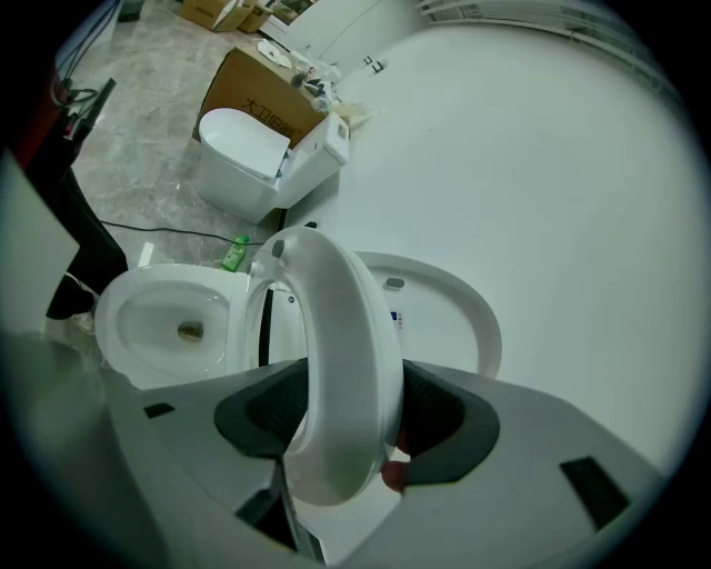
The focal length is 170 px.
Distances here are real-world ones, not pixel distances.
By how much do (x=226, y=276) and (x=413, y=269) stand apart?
515 millimetres

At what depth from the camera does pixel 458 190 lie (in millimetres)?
383

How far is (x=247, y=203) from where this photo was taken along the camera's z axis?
751 millimetres

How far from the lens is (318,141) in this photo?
545 mm

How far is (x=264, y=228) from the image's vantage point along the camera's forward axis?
39.52 inches

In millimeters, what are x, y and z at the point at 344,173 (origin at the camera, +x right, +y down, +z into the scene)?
(-49, -534, 743)

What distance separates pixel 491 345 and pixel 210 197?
1.247 meters

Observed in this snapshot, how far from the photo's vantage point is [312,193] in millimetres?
893

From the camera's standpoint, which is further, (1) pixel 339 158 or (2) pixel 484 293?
(1) pixel 339 158

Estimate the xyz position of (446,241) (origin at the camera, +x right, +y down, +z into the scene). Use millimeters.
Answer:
(225, -99, 377)

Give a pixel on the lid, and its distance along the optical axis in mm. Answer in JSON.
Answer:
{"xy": [451, 316], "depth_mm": 293}

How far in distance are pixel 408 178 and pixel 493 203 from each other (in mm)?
289

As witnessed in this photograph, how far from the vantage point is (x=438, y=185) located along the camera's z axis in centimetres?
42.4

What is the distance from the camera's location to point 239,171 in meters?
0.548

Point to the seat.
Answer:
(332, 332)

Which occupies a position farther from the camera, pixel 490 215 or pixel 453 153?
pixel 453 153

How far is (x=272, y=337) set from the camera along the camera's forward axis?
0.415 metres

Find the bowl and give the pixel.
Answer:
(167, 323)

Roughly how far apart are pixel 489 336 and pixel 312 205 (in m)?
0.928

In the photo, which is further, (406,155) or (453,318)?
(406,155)
